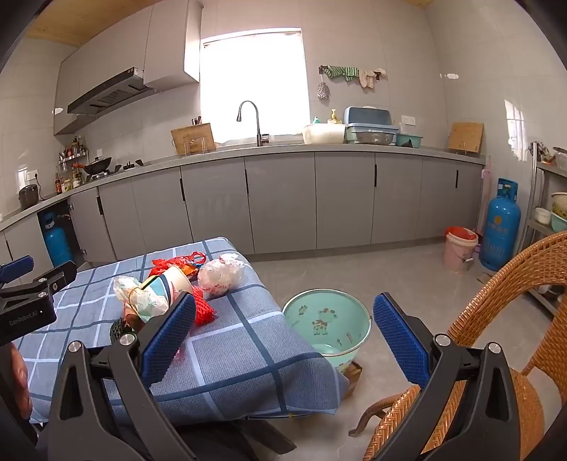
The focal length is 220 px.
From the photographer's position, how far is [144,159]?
5.564 ft

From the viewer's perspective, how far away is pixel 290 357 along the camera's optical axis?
28.4cm

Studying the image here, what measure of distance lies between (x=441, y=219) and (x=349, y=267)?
3.031 feet

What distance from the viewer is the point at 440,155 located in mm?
1250

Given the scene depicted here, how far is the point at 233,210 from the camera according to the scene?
1.369 m

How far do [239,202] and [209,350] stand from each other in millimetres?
1134

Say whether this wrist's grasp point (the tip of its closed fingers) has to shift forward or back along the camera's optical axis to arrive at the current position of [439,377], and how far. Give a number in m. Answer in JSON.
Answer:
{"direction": "back", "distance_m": 0.083}

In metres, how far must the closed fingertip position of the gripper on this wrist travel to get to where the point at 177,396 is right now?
0.250

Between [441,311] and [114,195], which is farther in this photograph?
[114,195]

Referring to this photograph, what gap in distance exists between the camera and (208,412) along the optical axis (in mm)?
215

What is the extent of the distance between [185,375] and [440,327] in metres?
1.096

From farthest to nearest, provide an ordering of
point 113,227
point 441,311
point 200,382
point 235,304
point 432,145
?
point 432,145 → point 113,227 → point 441,311 → point 235,304 → point 200,382

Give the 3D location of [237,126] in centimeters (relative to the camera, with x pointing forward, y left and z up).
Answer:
(167.0, 39.1, 90.6)

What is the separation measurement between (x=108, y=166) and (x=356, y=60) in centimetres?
247.9

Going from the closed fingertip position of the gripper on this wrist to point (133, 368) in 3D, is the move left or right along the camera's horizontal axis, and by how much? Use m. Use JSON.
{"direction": "left", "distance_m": 0.053}

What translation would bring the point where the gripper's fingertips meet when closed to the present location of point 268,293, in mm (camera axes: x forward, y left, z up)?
(321, 34, -90)

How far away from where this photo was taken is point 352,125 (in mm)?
1381

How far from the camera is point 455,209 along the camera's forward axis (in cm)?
142.5

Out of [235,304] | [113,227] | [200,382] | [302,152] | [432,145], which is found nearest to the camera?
[200,382]

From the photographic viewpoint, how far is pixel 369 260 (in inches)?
56.93

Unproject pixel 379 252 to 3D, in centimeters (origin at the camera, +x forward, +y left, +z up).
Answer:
(153.0, -71.8, -14.6)

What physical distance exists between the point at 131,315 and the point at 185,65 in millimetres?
1701

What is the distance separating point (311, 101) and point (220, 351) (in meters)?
1.878

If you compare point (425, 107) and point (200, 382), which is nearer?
point (200, 382)

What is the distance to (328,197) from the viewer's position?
4.469ft

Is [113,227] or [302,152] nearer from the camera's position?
[302,152]

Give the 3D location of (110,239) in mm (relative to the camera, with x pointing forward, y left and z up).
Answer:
(1394, 1437, -56)
